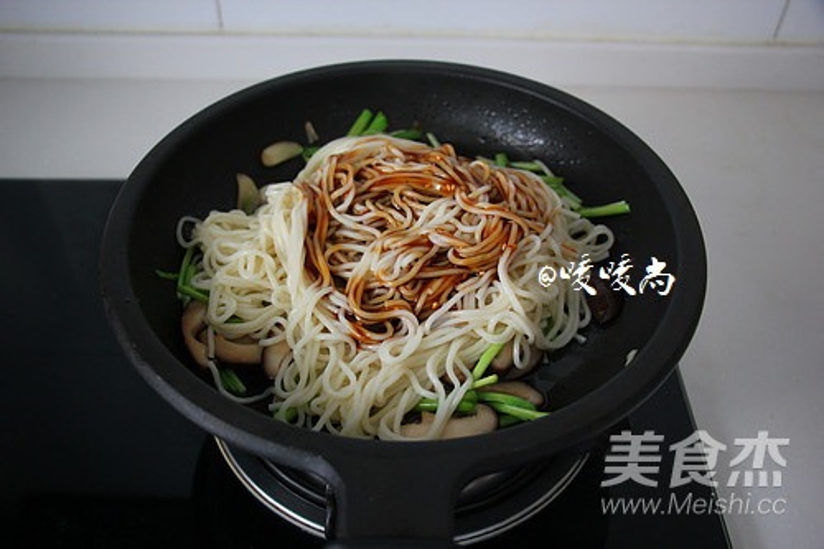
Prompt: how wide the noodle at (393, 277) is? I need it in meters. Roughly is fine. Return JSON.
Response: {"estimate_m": 0.22}

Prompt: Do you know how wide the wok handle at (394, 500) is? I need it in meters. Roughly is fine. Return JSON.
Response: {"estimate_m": 0.04}

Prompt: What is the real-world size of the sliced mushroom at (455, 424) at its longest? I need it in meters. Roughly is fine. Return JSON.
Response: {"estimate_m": 0.05}

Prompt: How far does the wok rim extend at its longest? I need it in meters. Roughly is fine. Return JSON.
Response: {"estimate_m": 0.26}

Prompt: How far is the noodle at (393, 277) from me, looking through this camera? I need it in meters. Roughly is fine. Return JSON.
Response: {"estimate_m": 0.61}

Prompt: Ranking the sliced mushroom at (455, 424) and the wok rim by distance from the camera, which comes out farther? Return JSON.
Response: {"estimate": "sliced mushroom"}

